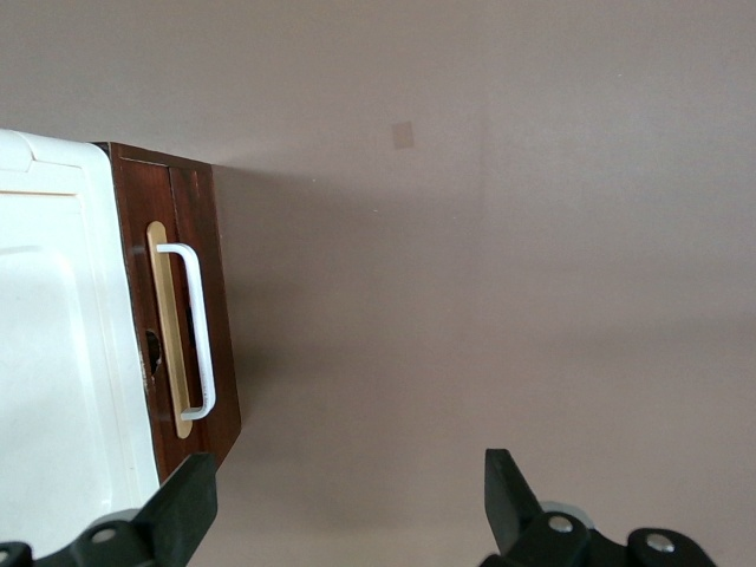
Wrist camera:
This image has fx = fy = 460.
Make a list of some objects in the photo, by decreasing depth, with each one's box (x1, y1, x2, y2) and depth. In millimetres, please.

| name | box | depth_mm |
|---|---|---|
| brown wooden cabinet | [98, 143, 241, 481] | 457 |
| white plastic tray | [0, 130, 158, 556] | 303 |

